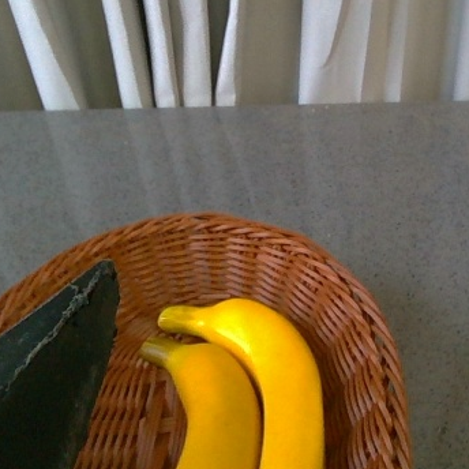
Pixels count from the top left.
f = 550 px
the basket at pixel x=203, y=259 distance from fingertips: 11 in
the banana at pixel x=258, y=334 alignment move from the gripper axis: 1 in to the left, 7 in down
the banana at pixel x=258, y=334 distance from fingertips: 9 in
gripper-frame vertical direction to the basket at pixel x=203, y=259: down
